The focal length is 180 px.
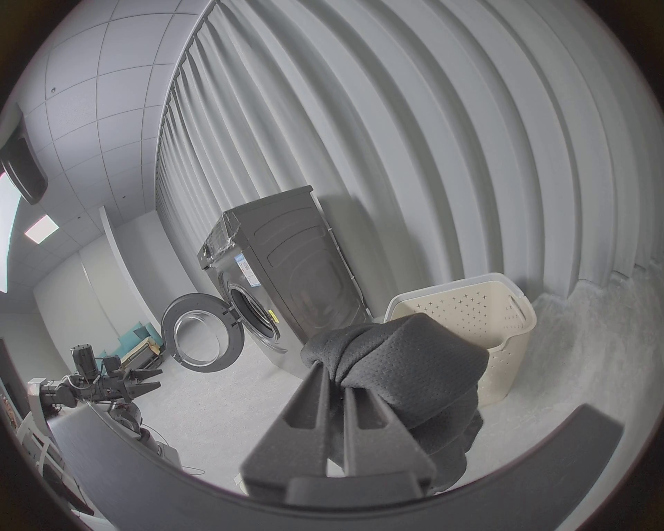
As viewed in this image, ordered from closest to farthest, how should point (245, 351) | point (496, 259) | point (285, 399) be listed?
point (496, 259) → point (285, 399) → point (245, 351)

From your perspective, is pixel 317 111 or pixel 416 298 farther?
pixel 317 111

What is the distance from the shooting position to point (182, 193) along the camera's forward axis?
1753mm

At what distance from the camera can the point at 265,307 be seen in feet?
2.00

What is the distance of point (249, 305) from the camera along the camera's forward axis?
88.0 cm

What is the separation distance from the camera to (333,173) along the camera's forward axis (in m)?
0.82

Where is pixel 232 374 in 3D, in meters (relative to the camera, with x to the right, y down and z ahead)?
(-0.774, 0.840, 1.142)

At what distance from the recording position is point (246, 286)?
58.0cm

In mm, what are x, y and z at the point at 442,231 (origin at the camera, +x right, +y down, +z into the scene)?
(445, -139, 653)

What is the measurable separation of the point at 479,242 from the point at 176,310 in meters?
1.40

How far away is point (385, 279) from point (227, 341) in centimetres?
92.5

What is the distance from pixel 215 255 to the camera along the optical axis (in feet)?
1.95

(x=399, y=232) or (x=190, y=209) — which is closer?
(x=399, y=232)

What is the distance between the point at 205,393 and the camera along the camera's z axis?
100.7 centimetres

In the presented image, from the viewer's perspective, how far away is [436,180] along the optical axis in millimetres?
603

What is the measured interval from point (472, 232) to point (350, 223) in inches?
21.73

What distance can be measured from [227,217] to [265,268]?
0.607 feet

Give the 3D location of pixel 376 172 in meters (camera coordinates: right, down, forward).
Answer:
(0.189, -0.403, 0.716)

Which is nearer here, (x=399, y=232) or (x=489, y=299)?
(x=489, y=299)

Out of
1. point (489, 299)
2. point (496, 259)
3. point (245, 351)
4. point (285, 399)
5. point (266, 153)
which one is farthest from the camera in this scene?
point (245, 351)

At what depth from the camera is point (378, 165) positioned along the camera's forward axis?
2.336 feet

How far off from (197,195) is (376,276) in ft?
6.18

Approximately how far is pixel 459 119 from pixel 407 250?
0.59 m
